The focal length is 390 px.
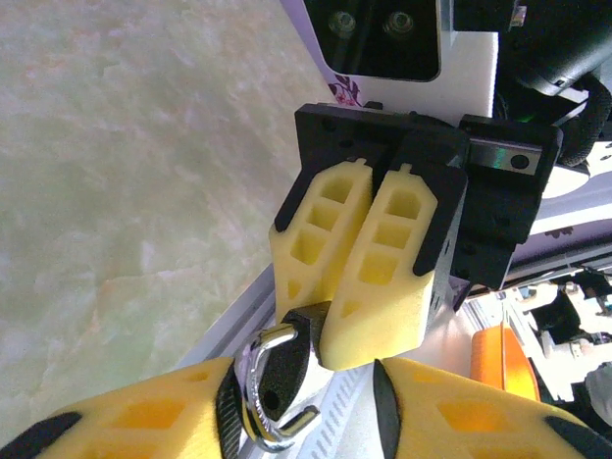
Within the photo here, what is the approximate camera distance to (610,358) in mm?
1144

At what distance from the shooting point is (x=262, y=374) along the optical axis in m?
0.092

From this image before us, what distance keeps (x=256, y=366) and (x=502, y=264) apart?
0.126 metres

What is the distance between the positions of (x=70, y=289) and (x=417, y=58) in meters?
0.224

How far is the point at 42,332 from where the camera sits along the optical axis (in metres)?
0.209

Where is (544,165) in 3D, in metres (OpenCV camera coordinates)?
(0.087, -0.023, 0.139)

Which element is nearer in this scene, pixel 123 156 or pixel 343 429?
pixel 123 156

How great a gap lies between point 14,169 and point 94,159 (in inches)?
2.03

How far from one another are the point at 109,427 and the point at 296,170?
0.435 metres

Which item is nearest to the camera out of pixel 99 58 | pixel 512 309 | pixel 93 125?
pixel 93 125

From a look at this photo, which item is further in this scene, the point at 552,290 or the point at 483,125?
the point at 552,290

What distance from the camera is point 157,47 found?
36.5 cm

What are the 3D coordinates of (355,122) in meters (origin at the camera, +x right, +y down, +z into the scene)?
(0.020, -0.043, 0.153)

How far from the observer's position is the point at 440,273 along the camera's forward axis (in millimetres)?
123

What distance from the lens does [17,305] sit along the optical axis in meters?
0.204

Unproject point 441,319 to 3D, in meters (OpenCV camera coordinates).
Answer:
(0.239, 0.158, 0.674)

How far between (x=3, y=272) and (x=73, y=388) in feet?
0.241

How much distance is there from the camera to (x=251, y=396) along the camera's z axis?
8.2 cm

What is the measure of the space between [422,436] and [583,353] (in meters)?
1.427

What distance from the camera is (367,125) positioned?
0.495 ft

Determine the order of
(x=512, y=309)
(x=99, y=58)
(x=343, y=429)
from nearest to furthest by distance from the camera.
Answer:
(x=99, y=58)
(x=343, y=429)
(x=512, y=309)

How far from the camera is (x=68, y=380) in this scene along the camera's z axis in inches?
8.27
